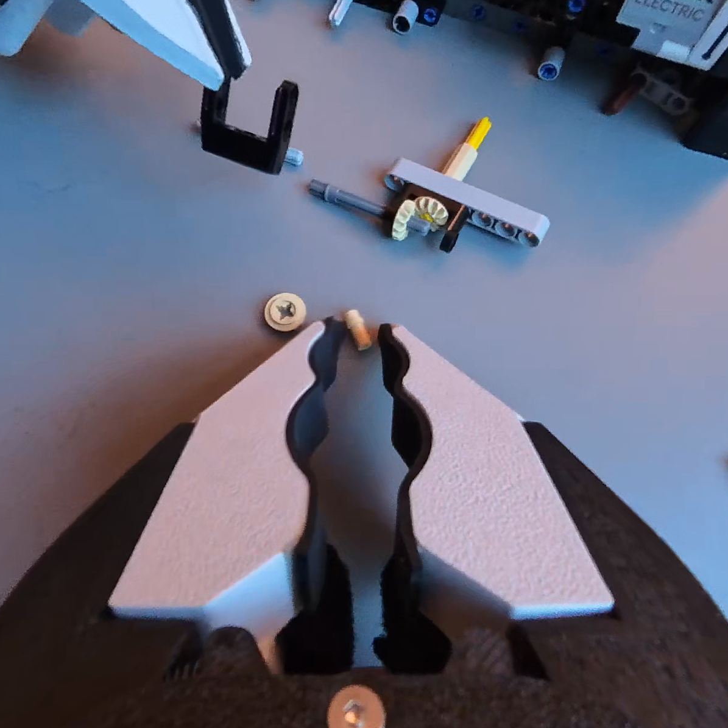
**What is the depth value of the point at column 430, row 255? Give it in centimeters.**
16.4cm

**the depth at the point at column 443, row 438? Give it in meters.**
0.091m

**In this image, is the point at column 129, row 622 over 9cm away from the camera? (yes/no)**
no

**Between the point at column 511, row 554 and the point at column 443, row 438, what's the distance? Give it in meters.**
0.026m

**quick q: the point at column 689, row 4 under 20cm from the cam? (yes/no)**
yes

